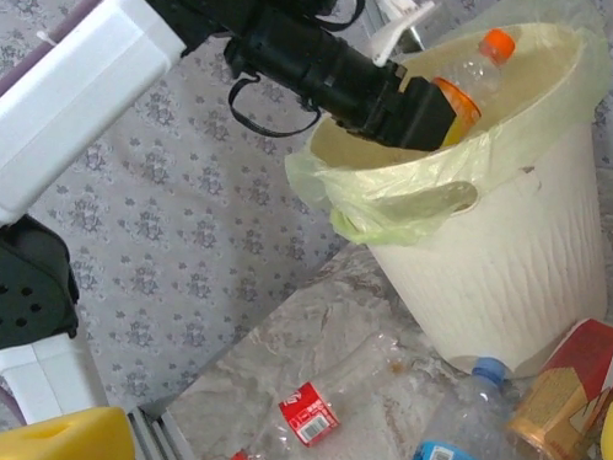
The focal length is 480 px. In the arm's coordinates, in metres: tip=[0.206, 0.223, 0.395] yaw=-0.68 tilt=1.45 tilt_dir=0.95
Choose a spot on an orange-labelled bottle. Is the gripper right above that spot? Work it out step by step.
Orange-labelled bottle: at (476, 73)
Going straight down, the gripper lands: below the image
Gap right in the image ≈ 0.085 m
Gap up in the image ≈ 0.397 m
Image right, in the arm's axes = (cos(yaw), sin(yaw)) = (cos(-0.68), sin(-0.68)) = (0.778, -0.629)
Image up, in the arm's axes = (-sin(yaw), cos(yaw)) = (0.629, 0.778)
Move = gap right × image right + gap up × image up = 0.085 × (0.778, -0.629) + 0.397 × (0.629, 0.778) = (0.316, 0.255) m
Target = tip + move = (0.206, 0.223) + (0.316, 0.255) = (0.522, 0.478) m
Distance to move = √(0.316² + 0.255²) = 0.406 m
Lined up (within 0.02 m)? 0.406 ≥ 0.02, so no
